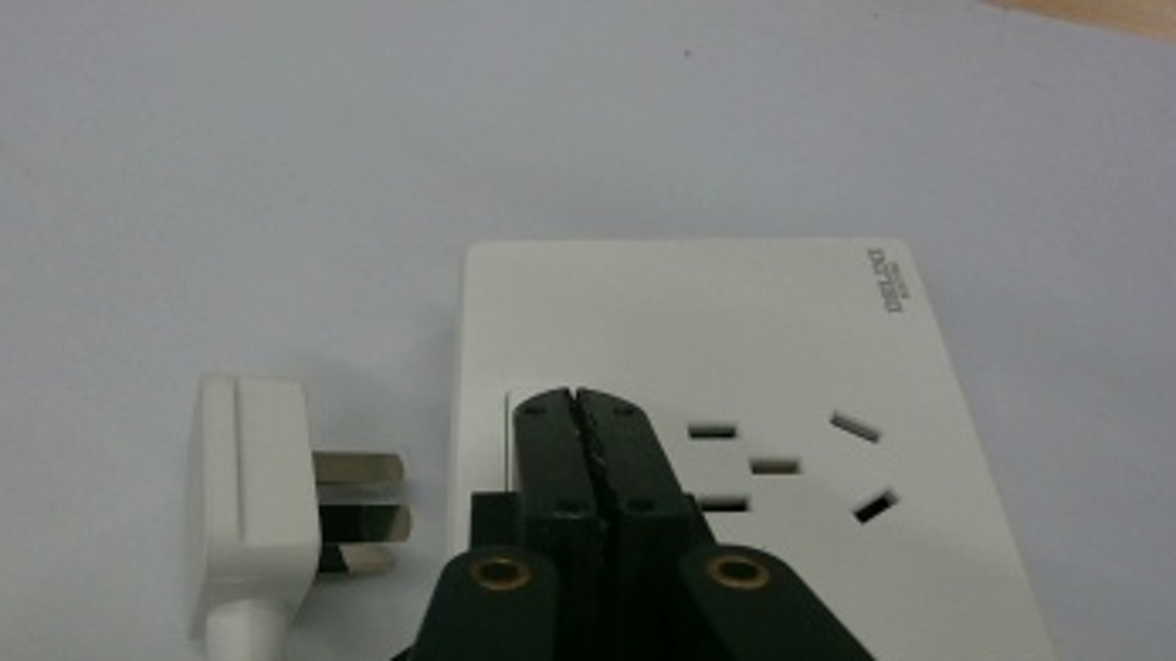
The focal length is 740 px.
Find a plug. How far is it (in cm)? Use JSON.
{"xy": [272, 540], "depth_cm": 10.3}
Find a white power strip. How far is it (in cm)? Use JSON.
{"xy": [764, 340], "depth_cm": 12.8}
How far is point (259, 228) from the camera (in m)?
0.177
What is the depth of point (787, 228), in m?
0.173
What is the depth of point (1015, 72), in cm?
20.1
